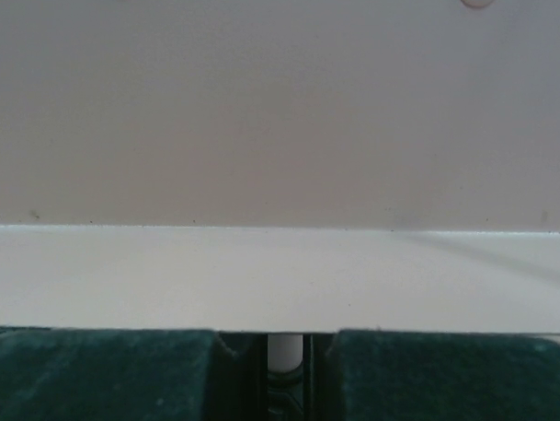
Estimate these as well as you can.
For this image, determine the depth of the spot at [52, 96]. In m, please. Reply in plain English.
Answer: The camera is separated from the spot at [52, 96] by 0.082 meters.
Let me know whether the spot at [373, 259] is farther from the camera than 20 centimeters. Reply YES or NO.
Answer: NO.
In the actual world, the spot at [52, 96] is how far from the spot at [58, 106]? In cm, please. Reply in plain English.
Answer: Taking depth into account, the spot at [52, 96] and the spot at [58, 106] are 0.2 centimeters apart.
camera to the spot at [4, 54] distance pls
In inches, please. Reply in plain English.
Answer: The spot at [4, 54] has a depth from the camera of 3.1 inches.
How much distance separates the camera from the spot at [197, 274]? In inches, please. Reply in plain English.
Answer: In this image, the depth of the spot at [197, 274] is roughly 3.1 inches.
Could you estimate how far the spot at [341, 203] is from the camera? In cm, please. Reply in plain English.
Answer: Looking through the camera, the spot at [341, 203] is about 8.7 centimeters away.
